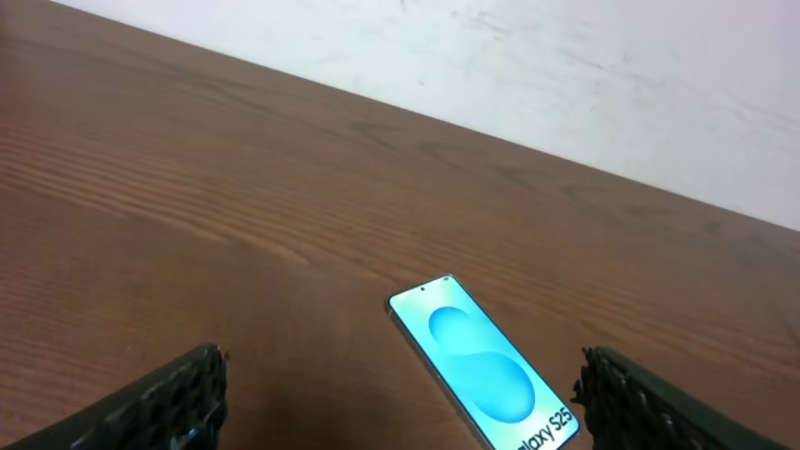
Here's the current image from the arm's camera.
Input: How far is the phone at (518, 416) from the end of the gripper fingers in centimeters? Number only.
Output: 20.2
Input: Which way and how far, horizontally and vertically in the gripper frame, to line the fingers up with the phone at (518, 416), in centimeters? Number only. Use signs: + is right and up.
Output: [7.4, -15.3]
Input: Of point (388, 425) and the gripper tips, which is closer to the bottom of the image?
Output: point (388, 425)
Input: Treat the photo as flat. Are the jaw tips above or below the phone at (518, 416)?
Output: above
